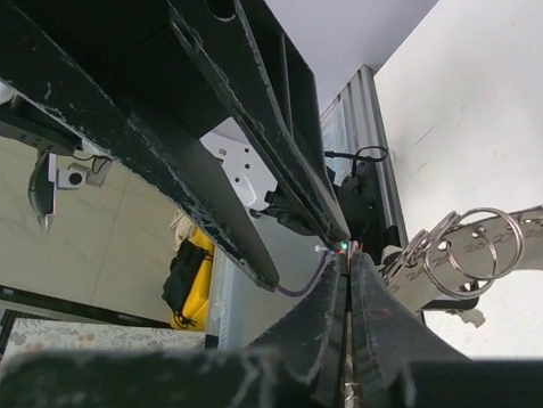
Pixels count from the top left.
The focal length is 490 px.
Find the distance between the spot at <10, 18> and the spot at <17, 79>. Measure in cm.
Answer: 1.6 cm
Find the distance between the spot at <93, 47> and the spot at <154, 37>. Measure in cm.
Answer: 1.7 cm
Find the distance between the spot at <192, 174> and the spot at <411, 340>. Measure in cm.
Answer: 10.0 cm
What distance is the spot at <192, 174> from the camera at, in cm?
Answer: 16.2 cm
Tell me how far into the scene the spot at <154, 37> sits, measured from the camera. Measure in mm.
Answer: 159 mm
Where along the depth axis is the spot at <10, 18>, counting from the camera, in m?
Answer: 0.139 m
